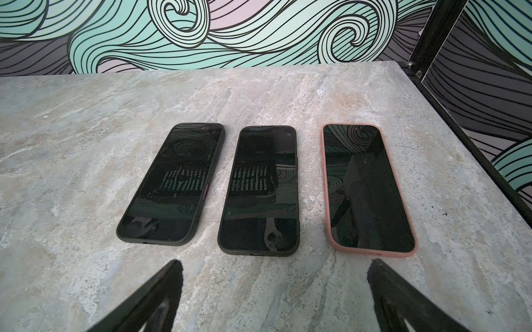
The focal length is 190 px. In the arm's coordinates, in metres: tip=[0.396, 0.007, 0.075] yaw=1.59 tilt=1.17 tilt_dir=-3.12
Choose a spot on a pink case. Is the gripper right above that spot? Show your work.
Pink case: at (355, 250)
Going straight down, the gripper lands at: (272, 293)
Error right in the picture ≈ 0.071 m
Error up in the picture ≈ 0.027 m
Picture right, in the arm's axes = (cos(yaw), sin(yaw)) = (cos(1.59), sin(1.59)) = (-0.019, 1.000)
Picture up, in the arm's axes = (-sin(yaw), cos(yaw)) = (-1.000, -0.019)
Move = error right × picture right + error up × picture up = 0.071 × (-0.019, 1.000) + 0.027 × (-1.000, -0.019) = (-0.028, 0.070) m
Target = tip + move = (0.396, 0.007) + (-0.028, 0.070) = (0.368, 0.077) m
Length of the move = √((-0.028)² + 0.070²) = 0.075 m
Lined up (within 0.02 m)? 0.075 ≥ 0.02, so no
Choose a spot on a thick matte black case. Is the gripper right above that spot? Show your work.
Thick matte black case: at (133, 240)
Going straight down, the gripper lands at: (272, 293)
Error right in the picture ≈ -0.127 m
Error up in the picture ≈ 0.039 m
Picture right, in the arm's axes = (cos(yaw), sin(yaw)) = (cos(1.59), sin(1.59)) = (-0.019, 1.000)
Picture up, in the arm's axes = (-sin(yaw), cos(yaw)) = (-1.000, -0.019)
Move = error right × picture right + error up × picture up = -0.127 × (-0.019, 1.000) + 0.039 × (-1.000, -0.019) = (-0.037, -0.128) m
Target = tip + move = (0.396, 0.007) + (-0.037, -0.128) = (0.359, -0.121) m
Length of the move = √((-0.037)² + (-0.128)²) = 0.133 m
Lined up (within 0.02 m)? 0.133 ≥ 0.02, so no
